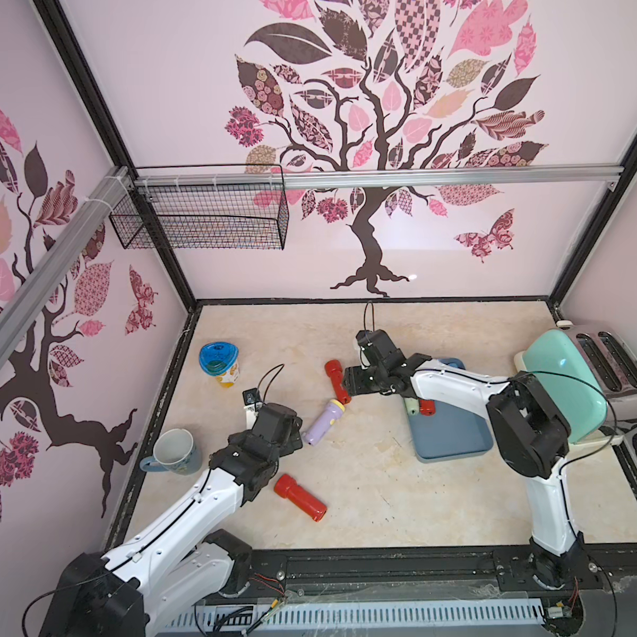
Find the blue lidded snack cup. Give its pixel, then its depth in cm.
(218, 359), 96.1 cm
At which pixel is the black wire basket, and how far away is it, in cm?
(145, 217), 97.6 cm
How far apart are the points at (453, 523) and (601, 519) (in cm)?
31.5
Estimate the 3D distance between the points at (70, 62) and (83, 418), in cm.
69.3
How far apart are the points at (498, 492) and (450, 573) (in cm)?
20.5
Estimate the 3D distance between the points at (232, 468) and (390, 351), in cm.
36.1
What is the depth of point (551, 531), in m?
0.62
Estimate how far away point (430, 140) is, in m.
0.90
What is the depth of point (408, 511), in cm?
83.3
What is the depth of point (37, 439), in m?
0.68
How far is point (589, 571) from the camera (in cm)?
75.0
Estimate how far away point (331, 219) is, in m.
1.07
